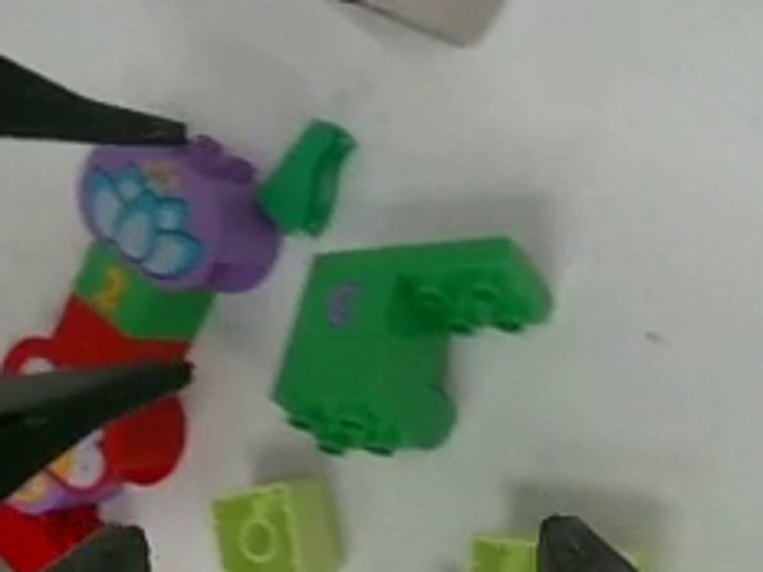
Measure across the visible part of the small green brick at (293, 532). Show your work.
Real size ≈ 3.7 cm
Edge pixels: (219, 543), (336, 527)
Size in pixels = √((336 − 219)² + (543 − 527)²) = 118 px
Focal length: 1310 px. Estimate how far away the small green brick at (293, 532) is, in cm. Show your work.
Depth = focal length × real size / size in pixels = 1310 × 3.7 / 118 = 41.1 cm
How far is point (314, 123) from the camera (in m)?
0.395
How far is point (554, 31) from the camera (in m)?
0.363
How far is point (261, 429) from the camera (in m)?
0.421
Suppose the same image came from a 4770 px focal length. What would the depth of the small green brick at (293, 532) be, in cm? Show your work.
Depth = focal length × real size / size in pixels = 4770 × 3.7 / 118 = 149.6 cm
